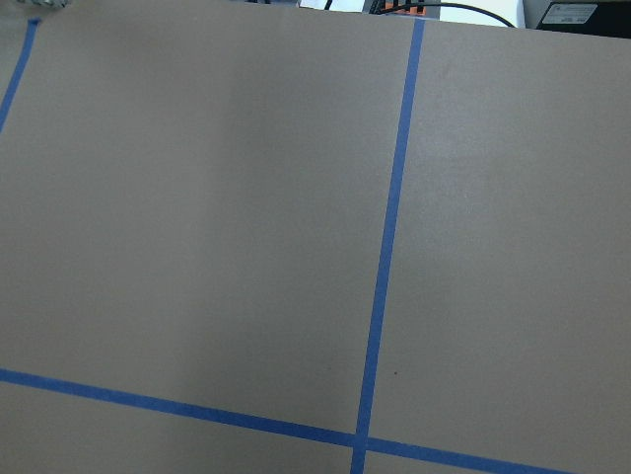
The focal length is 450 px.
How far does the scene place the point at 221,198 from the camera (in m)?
0.42

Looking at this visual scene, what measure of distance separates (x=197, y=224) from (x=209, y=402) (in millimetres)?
154

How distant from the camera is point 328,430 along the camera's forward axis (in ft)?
1.20

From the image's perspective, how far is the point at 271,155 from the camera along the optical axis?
42.9 centimetres

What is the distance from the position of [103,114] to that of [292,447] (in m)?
0.36

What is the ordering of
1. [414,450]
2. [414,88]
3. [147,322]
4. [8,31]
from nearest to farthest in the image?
[414,450]
[147,322]
[414,88]
[8,31]

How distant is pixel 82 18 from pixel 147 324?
335 mm

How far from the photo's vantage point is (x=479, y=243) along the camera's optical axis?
0.40m

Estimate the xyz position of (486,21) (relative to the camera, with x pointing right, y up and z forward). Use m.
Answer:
(0.197, 0.247, 0.523)

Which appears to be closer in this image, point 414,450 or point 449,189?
point 414,450

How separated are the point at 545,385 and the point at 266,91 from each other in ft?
1.18

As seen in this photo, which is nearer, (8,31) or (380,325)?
(380,325)

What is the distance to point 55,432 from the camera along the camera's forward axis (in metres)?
0.38

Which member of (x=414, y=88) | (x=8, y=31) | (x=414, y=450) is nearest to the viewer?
(x=414, y=450)

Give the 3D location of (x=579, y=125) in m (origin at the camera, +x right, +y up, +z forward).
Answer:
(0.243, 0.101, 0.418)

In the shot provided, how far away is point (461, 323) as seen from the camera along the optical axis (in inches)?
14.96

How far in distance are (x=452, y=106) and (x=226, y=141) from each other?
217mm

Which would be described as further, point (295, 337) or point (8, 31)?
point (8, 31)

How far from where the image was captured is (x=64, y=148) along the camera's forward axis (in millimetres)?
444

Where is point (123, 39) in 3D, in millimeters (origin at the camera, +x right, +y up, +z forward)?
(-199, 204, 472)

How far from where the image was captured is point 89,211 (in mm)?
425

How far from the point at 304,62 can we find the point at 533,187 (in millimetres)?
247

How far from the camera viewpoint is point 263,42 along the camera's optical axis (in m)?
0.46
